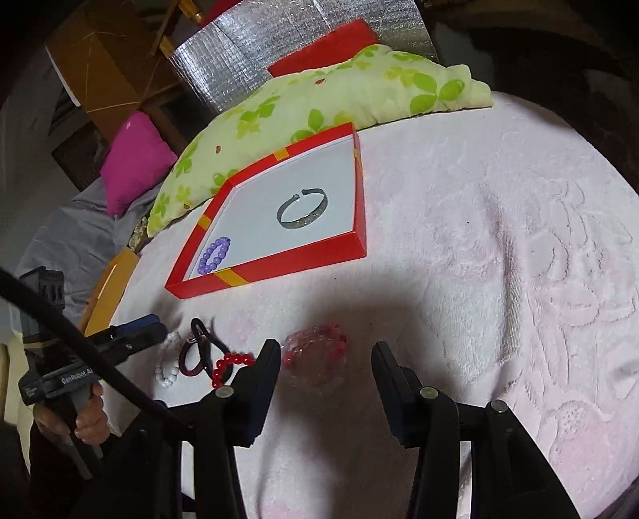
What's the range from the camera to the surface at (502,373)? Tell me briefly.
Maybe 10.8 cm.
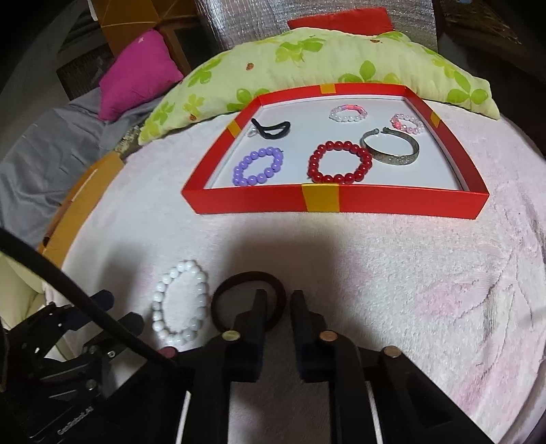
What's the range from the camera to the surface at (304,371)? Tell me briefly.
Maybe 6.7 cm.
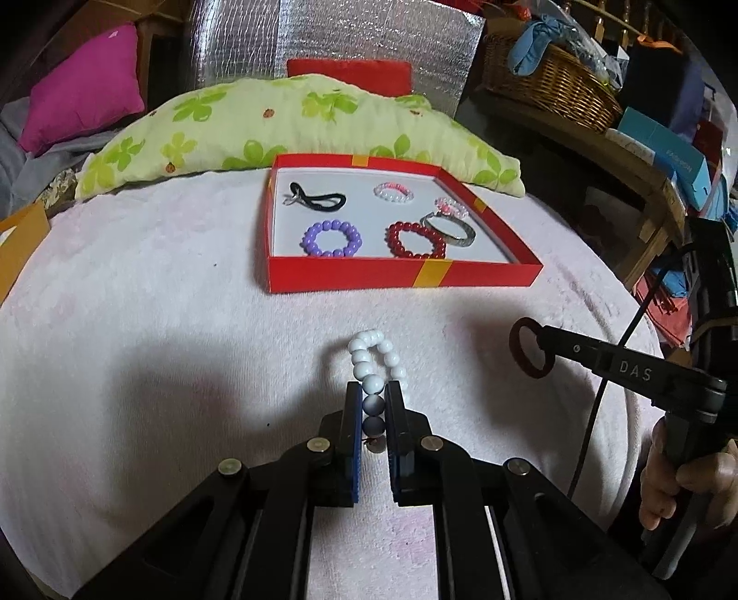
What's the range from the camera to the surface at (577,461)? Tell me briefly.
Maybe 14.8 cm.
